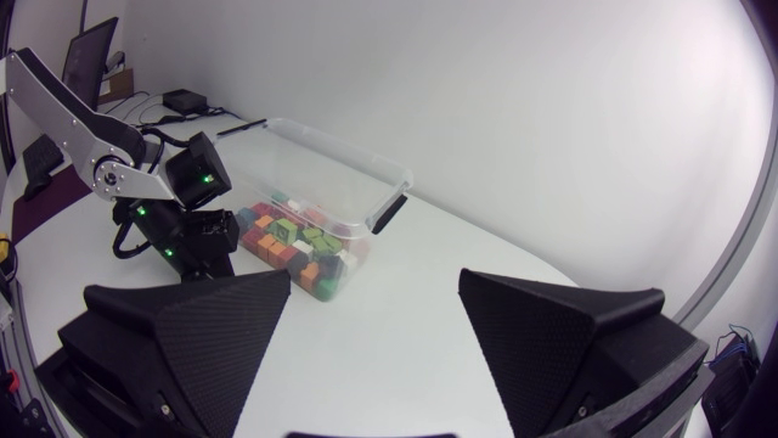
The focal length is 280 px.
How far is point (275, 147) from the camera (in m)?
0.496
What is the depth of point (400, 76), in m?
0.616
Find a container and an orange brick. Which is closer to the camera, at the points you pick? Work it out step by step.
Container: at (336, 205), depth ≈ 48.6 cm
Orange brick: at (309, 275), depth ≈ 37.2 cm
Comparison: 37.2 < 48.6
Answer: orange brick
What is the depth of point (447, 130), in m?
0.623
